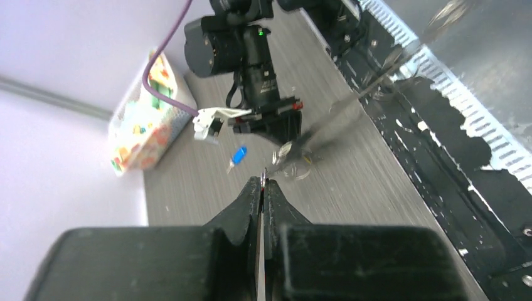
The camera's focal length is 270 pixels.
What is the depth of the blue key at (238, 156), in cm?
67.9
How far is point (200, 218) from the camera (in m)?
0.68
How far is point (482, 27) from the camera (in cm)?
38.1
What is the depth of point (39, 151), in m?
0.75
